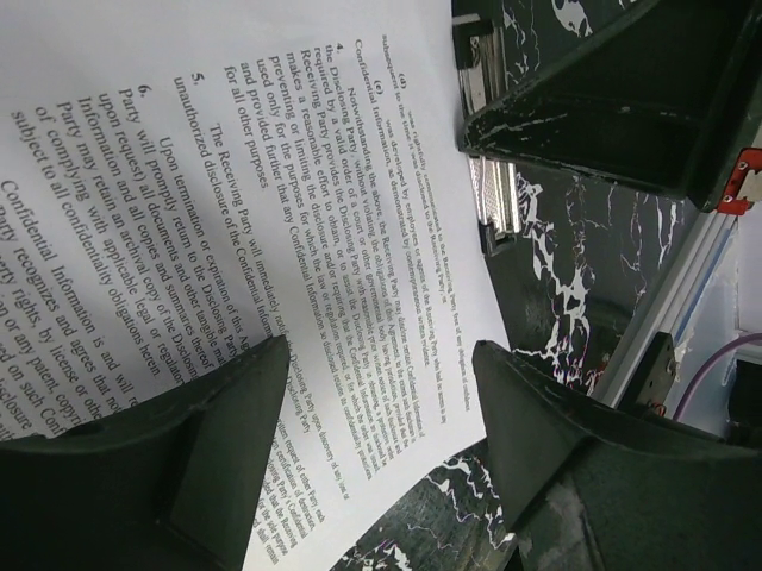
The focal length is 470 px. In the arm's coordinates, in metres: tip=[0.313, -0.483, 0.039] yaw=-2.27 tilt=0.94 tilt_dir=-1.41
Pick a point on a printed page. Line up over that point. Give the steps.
Printed page: pixel (231, 173)
Where the gripper would land: (332, 333)
Gap right in the picture ≈ -0.036 m
Gap up in the picture ≈ 0.055 m
Picture right, in the arm's axes = (cos(yaw), sin(yaw)) = (cos(-2.27), sin(-2.27)) = (-0.644, -0.765)
Picture up, in the arm's axes = (-sin(yaw), cos(yaw)) = (0.765, -0.644)
Move = gap right × picture right + gap up × picture up = -0.036 × (-0.644, -0.765) + 0.055 × (0.765, -0.644) = (0.065, -0.008) m
New position = tip + move = (0.313, -0.483) + (0.065, -0.008) = (0.378, -0.491) m
Distance to move = √(0.065² + (-0.008)²) = 0.065 m
Already lined up (within 0.02 m)? 0.065 ≥ 0.02, so no
